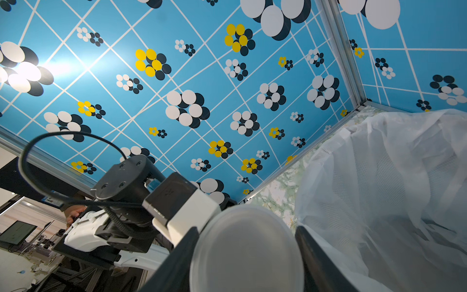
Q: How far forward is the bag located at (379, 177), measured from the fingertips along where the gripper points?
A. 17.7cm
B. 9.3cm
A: A. 17.7cm
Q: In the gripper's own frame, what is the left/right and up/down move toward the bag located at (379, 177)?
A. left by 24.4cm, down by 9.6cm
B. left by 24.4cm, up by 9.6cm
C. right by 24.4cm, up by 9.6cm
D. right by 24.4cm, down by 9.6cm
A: D. right by 24.4cm, down by 9.6cm
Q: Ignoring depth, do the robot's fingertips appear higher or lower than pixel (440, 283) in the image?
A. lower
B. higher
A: B. higher
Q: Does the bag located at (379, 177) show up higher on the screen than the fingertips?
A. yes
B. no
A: A. yes
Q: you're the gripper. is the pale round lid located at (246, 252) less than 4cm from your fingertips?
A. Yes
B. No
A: A. Yes
